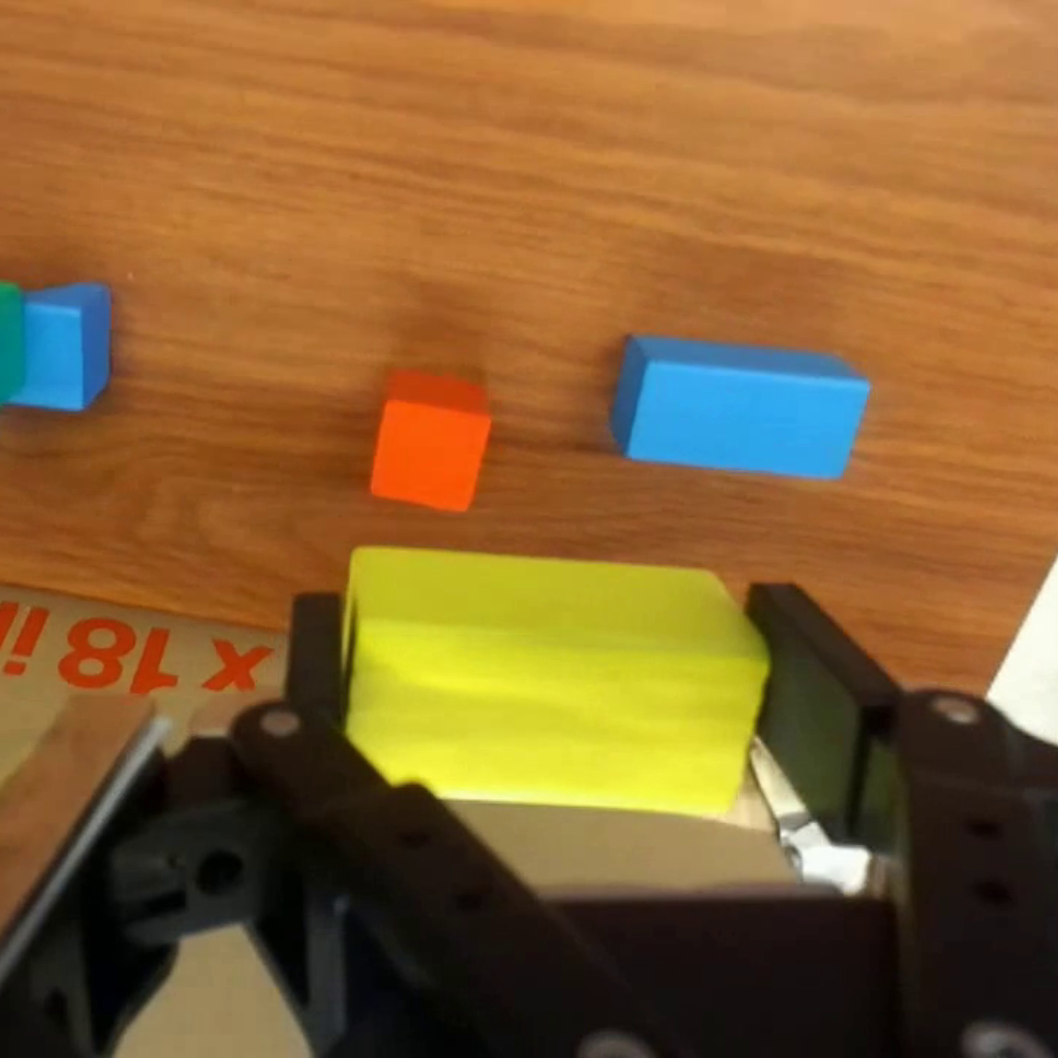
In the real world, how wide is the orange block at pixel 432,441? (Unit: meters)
0.030 m

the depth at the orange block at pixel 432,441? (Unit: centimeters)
29.7 cm

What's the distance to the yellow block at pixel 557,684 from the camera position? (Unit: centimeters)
15.3 cm

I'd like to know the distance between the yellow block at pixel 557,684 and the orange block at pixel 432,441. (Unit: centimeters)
15.1 cm

